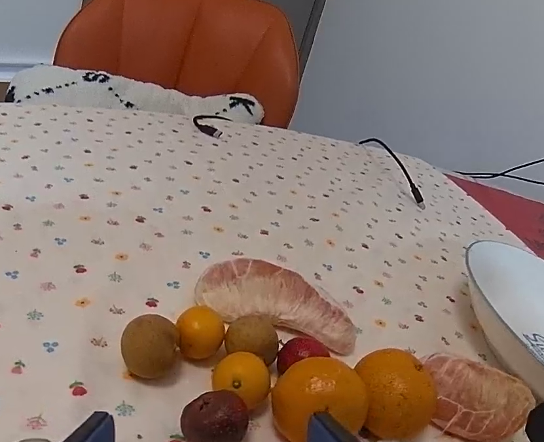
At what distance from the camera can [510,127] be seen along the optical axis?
1.08 m

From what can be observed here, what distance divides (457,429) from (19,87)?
0.85 metres

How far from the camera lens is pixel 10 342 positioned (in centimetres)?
18.4

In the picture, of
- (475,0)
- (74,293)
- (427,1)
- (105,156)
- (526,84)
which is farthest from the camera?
(427,1)

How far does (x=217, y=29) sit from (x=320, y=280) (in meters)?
0.76

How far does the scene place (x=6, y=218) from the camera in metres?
0.27

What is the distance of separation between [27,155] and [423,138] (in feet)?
3.89

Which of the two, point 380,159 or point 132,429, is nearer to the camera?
point 132,429

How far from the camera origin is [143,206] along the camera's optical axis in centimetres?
32.8

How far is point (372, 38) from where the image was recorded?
1.54m

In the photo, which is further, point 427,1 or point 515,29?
point 427,1

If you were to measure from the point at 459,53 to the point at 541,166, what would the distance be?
40.4cm

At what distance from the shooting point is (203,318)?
0.685 ft

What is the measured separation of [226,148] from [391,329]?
26.7cm

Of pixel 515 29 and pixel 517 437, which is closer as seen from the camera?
pixel 517 437

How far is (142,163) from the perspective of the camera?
0.39 m

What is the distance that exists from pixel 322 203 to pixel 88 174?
199mm

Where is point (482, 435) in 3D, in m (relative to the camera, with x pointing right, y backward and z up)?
(0.109, -0.212, -0.102)

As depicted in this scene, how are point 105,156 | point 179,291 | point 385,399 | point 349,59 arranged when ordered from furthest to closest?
point 349,59
point 105,156
point 179,291
point 385,399

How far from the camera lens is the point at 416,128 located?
136.9cm

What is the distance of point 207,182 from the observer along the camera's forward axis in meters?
0.39

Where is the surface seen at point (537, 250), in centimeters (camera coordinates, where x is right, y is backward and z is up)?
(34.7, -56.8, -2.4)

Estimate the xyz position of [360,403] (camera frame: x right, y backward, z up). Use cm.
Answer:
(3.6, -18.1, -7.0)
